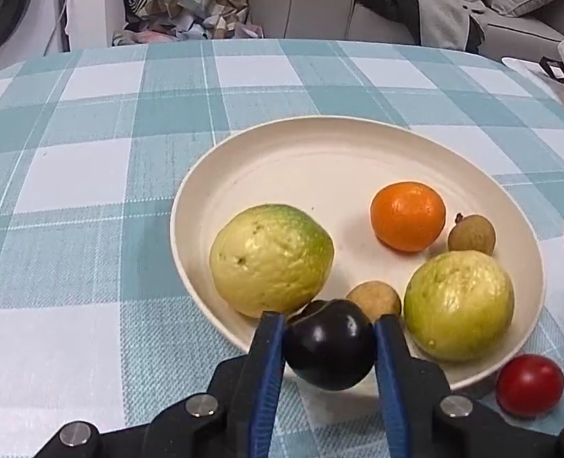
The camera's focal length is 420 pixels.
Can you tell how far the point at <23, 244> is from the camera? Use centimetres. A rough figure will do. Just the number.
21

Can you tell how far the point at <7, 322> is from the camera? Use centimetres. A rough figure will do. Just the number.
17

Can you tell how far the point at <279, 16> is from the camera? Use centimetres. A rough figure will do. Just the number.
109

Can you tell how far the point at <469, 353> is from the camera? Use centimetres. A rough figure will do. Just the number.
15

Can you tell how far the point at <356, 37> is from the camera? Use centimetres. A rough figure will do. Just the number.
109

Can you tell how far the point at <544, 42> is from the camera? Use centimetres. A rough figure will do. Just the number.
121

